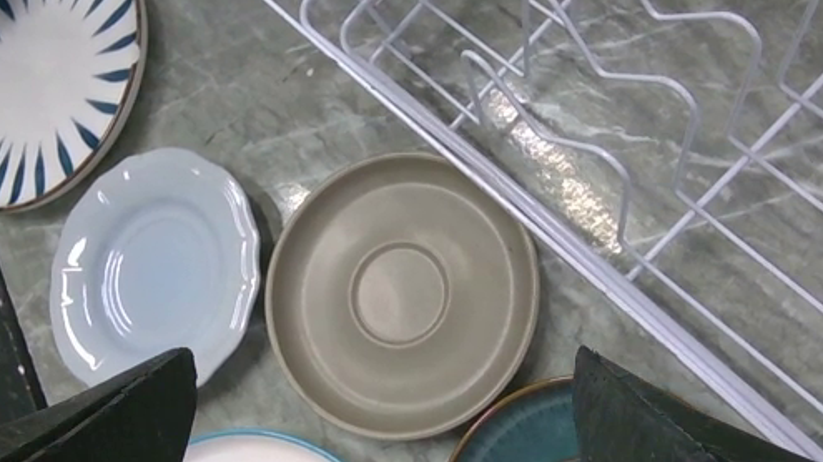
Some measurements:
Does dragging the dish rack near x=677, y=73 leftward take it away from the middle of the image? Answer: no
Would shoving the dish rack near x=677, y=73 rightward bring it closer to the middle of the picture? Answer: no
